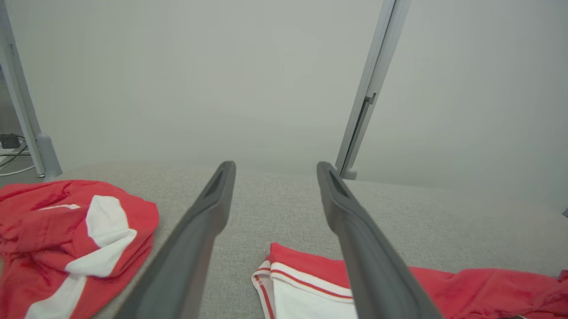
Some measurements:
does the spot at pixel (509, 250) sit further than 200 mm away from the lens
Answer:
yes
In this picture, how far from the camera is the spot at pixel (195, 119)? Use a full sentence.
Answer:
The spot at pixel (195, 119) sits 657 mm from the camera.
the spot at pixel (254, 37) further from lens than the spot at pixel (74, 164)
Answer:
no
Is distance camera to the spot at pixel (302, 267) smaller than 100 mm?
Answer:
no
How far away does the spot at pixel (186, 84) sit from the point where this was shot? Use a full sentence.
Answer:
The z-distance from the camera to the spot at pixel (186, 84) is 609 mm.
